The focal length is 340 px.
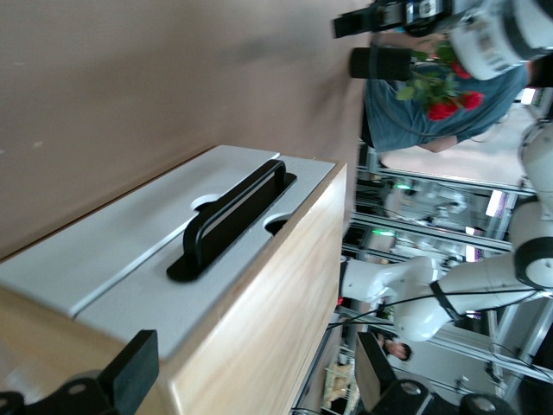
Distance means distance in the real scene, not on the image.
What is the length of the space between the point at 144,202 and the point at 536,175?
0.641m

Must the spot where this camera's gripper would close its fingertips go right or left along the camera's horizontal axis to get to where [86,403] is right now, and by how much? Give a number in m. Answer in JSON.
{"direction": "left", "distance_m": 0.046}

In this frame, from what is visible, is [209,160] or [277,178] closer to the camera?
[277,178]

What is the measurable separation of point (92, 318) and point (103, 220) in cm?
13.4

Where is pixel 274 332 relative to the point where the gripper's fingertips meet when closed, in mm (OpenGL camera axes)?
(6, -48, -140)

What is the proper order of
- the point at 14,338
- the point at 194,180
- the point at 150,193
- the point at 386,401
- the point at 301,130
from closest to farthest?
1. the point at 386,401
2. the point at 14,338
3. the point at 150,193
4. the point at 194,180
5. the point at 301,130

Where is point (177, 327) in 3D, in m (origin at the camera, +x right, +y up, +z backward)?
(-0.064, -0.073, -0.211)

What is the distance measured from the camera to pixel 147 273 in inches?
10.23

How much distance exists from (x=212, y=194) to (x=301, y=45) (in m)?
0.517

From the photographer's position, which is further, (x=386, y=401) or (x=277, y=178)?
(x=277, y=178)

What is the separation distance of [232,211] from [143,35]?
0.725ft

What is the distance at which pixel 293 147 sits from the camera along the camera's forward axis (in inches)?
31.93

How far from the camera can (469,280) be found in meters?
0.726

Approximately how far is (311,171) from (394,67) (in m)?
0.804

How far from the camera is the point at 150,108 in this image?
392 millimetres

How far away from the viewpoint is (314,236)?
1.183 ft

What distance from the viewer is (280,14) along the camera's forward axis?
0.626 m

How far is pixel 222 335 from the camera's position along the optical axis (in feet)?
0.712

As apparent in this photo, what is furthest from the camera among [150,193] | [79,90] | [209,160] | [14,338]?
[209,160]

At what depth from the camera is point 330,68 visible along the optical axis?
37.17 inches

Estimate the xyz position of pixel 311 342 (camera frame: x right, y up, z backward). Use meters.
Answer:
(0.043, -0.174, -0.443)

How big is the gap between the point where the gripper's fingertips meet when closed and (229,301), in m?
0.068

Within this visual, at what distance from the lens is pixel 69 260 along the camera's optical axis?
0.914ft

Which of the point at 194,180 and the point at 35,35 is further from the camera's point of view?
the point at 194,180

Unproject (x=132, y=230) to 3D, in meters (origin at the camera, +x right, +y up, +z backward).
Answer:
(-0.137, -0.018, -0.311)

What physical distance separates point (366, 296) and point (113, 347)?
0.743m

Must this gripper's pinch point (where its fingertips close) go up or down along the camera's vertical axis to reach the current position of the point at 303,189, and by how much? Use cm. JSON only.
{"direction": "up", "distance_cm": 8.6}
